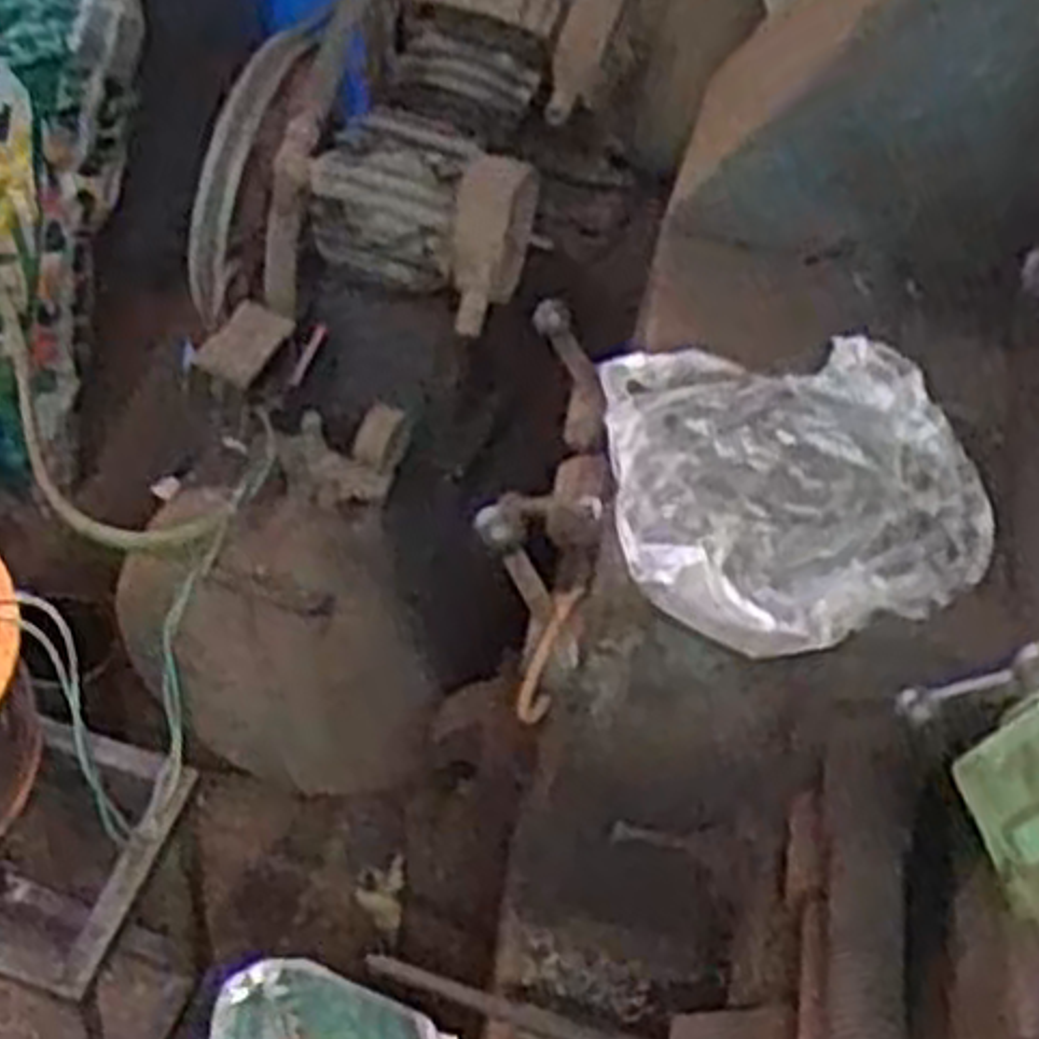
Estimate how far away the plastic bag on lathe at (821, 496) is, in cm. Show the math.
Edges: (614, 511), (995, 513)
Real size ≈ 21.3 cm
Size in pixels = √((995 - 614)² + (513 - 511)²) = 381 px
Focal length ≈ 1660 px
Depth = focal length × real size / size in pixels = 1660 × 21.3 / 381 = 92.8 cm
